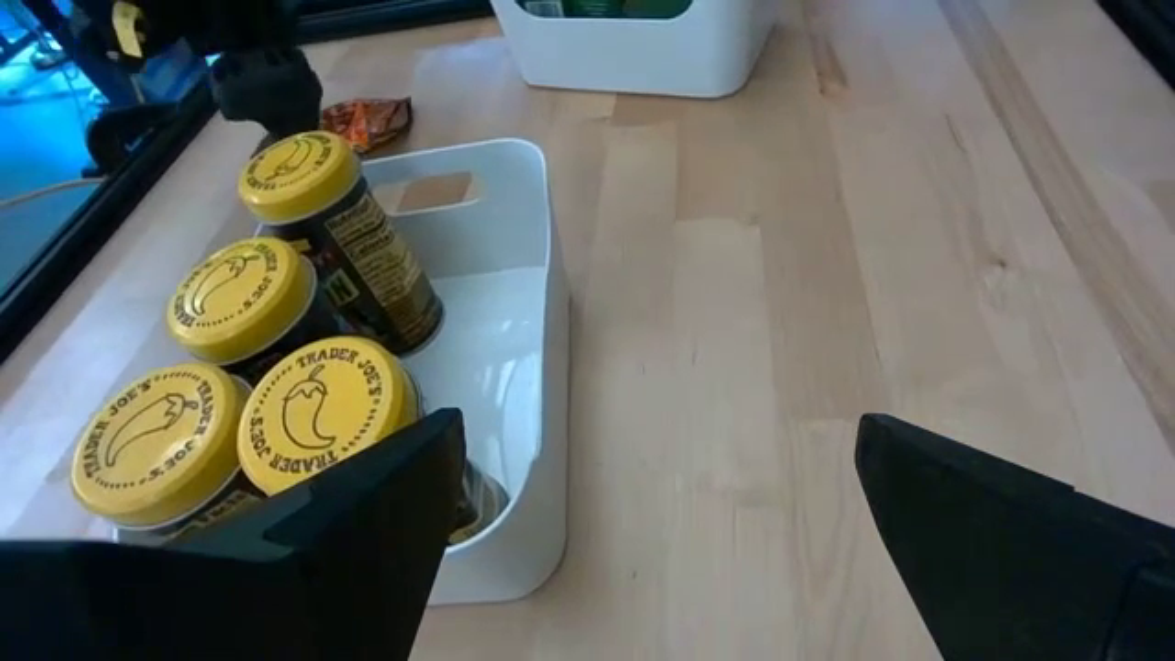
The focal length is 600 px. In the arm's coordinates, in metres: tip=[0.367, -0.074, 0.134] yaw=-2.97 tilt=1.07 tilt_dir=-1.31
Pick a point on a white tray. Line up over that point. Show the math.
White tray: pixel (487, 368)
Going straight down, the gripper lands at: (688, 639)
Error right in the image ≈ -0.087 m
Error up in the image ≈ 0.127 m
Image right, in the arm's axes = (cos(yaw), sin(yaw)) = (cos(-2.97), sin(-2.97)) = (-0.985, -0.171)
Image up, in the arm's axes = (-sin(yaw), cos(yaw)) = (0.171, -0.985)
Move = error right × image right + error up × image up = -0.087 × (-0.985, -0.171) + 0.127 × (0.171, -0.985) = (0.107, -0.110) m
Target = tip + move = (0.367, -0.074) + (0.107, -0.110) = (0.474, -0.184) m
Distance to move = √(0.107² + (-0.110)²) = 0.153 m
Lined up before the move (within 0.02 m)? 0.153 ≥ 0.02, so no
